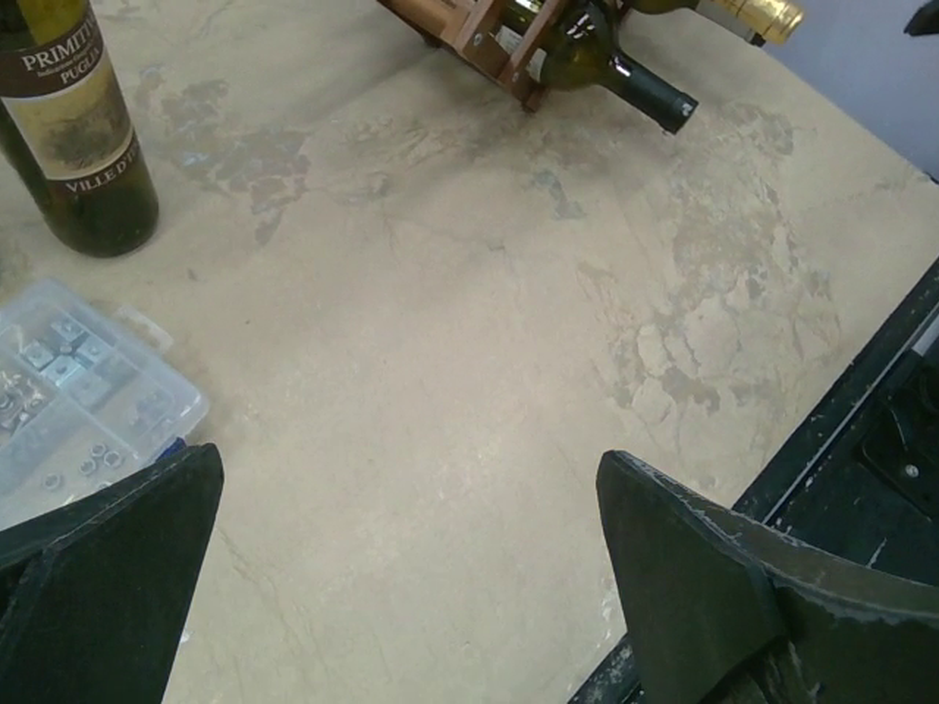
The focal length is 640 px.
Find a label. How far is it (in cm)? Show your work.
Position in the image: (53, 79)
Edges: (20, 128), (117, 87)
Size in pixels = √((117 − 20)² + (128 − 87)²) = 105 px
Physical size ≈ 5.5 cm
Distance = focal length × physical size ÷ size in pixels = 640 × 5.5 ÷ 105 = 33.5 cm
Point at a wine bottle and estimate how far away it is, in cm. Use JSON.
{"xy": [584, 62], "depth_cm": 49.2}
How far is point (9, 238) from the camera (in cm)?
43.8
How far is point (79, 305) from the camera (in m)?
0.39
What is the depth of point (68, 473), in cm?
37.1
